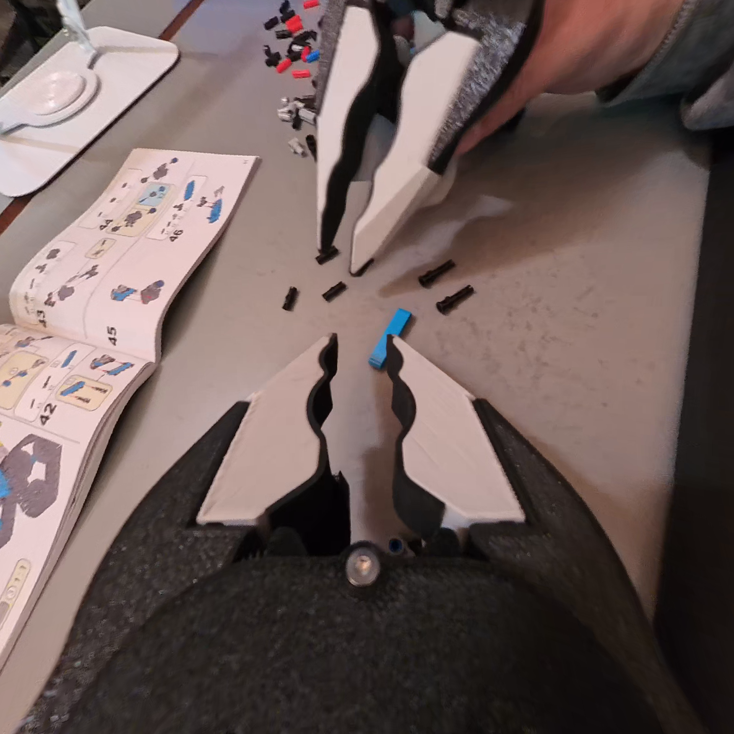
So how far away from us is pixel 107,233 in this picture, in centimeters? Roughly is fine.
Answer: 23 cm
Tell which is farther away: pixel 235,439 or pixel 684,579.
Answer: Pixel 684,579
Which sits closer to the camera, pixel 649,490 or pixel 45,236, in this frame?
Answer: Pixel 649,490
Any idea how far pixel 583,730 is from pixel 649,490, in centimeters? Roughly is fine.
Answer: 15 cm
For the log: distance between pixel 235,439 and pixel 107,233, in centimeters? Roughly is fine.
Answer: 26 cm
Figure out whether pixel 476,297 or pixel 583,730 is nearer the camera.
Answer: Pixel 583,730
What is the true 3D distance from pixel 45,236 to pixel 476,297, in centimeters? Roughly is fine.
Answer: 35 cm
